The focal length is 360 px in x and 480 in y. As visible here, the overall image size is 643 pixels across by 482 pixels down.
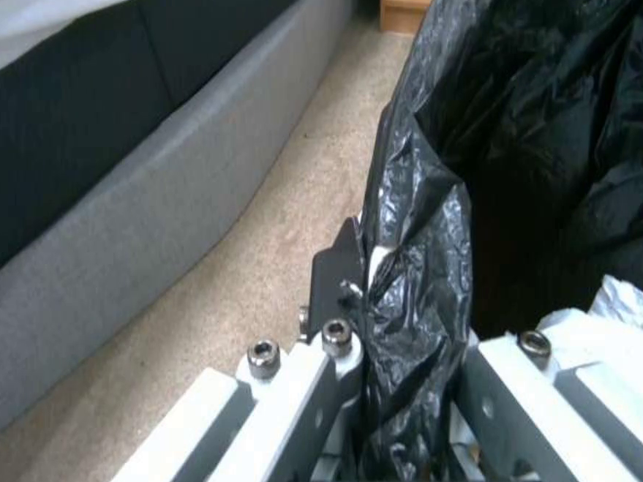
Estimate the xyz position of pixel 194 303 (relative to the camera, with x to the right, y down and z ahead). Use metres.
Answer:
(-0.203, 0.075, 0.571)

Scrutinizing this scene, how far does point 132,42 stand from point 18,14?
0.135m

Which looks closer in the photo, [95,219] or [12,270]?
[12,270]

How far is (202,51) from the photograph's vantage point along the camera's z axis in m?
0.537

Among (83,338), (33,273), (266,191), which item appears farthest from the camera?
(266,191)

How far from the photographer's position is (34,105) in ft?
1.196

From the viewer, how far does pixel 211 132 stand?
0.547m

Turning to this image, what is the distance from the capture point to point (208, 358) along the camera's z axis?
51.2cm

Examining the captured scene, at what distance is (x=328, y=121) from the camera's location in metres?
0.823

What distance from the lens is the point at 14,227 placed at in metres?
0.380

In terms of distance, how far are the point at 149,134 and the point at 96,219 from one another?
110 millimetres

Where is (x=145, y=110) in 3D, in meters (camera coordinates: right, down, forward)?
(-0.235, -0.130, 0.477)

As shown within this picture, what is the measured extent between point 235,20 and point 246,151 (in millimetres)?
159

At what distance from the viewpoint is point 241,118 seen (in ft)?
1.977

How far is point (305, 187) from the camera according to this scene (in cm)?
70.4

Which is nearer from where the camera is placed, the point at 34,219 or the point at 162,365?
the point at 34,219

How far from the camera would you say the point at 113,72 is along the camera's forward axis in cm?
42.6

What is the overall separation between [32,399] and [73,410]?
0.206ft

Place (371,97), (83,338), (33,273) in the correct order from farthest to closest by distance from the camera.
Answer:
(371,97)
(83,338)
(33,273)

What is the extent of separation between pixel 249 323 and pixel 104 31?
0.332 metres

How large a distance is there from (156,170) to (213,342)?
0.656 feet

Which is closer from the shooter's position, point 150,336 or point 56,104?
point 56,104

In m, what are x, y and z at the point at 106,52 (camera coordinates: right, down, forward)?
(-0.249, -0.164, 0.414)
